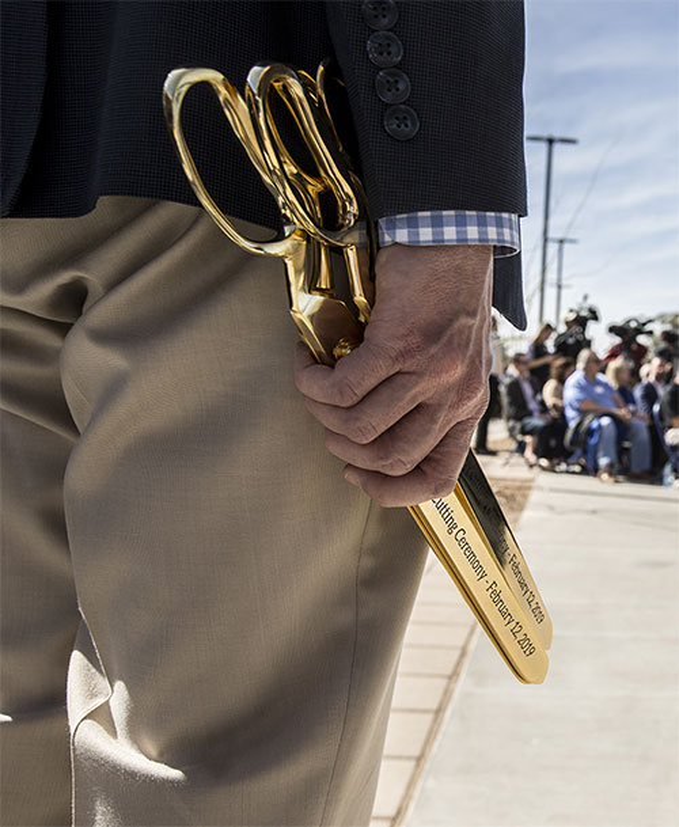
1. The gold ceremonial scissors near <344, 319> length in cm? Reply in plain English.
A ruler laid along the gold ceremonial scissors near <344, 319> would read about 36.0 cm.
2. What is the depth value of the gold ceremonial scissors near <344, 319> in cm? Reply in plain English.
Seen from the camera, the gold ceremonial scissors near <344, 319> lies at a depth of 70.8 cm.
